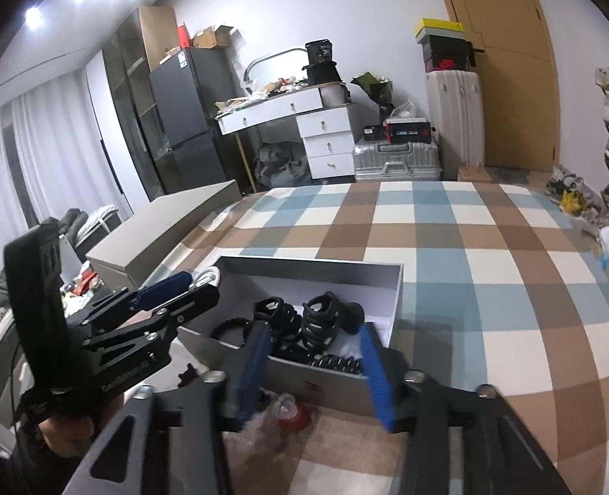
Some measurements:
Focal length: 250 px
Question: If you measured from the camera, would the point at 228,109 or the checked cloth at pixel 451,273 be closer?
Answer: checked cloth at pixel 451,273

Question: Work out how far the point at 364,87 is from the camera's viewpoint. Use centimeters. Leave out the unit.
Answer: 144.2

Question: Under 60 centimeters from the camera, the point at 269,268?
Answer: yes

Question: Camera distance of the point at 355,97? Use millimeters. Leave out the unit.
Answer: 1627

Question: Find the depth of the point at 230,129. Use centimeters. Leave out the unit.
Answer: 168.3

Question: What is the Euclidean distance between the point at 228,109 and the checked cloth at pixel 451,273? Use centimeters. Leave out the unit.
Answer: 188.4

